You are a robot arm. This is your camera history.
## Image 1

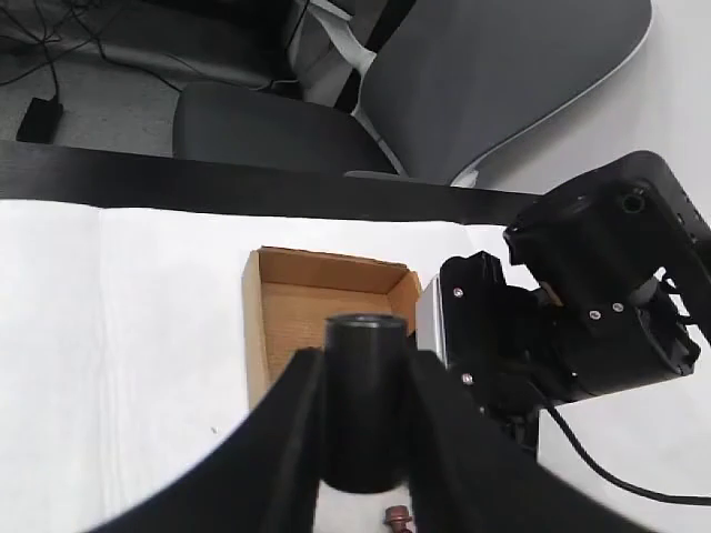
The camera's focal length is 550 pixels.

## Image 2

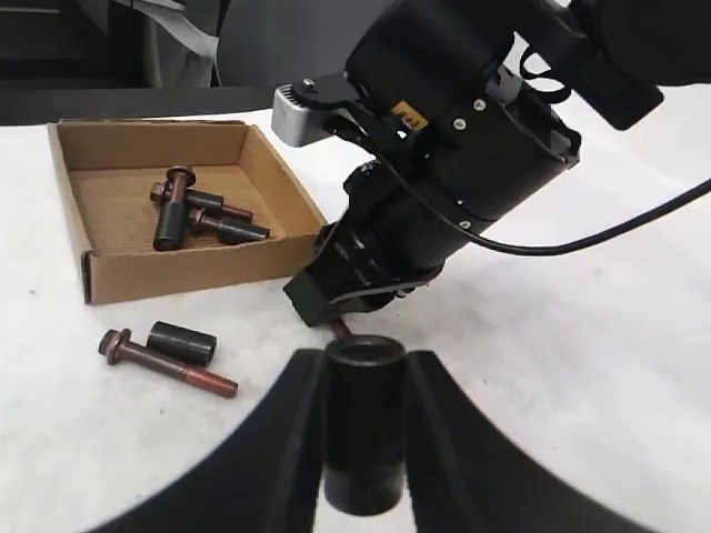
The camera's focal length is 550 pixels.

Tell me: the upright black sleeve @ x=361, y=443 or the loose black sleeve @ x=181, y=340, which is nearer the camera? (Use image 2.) Pretty sure it's the upright black sleeve.
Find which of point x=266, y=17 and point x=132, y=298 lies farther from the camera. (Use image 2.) Point x=266, y=17 is the more distant one.
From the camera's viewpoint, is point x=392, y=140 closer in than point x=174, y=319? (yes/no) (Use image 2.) Yes
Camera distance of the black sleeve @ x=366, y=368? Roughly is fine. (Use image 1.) Depth: 11 centimeters.
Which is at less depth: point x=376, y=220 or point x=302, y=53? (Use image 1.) Point x=376, y=220 sits closer.
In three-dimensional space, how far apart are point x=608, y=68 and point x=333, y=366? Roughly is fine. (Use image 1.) They're about 86 centimeters apart.
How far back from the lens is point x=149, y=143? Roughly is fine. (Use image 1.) Close to 161 centimeters.
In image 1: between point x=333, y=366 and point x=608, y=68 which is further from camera Point x=608, y=68 is deeper.
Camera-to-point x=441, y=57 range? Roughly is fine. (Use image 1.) Close to 108 centimeters.
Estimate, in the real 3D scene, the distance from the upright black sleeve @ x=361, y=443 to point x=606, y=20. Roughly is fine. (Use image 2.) Around 19 centimeters, point to point.
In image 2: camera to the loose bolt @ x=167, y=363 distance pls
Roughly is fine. Depth: 29 centimeters.
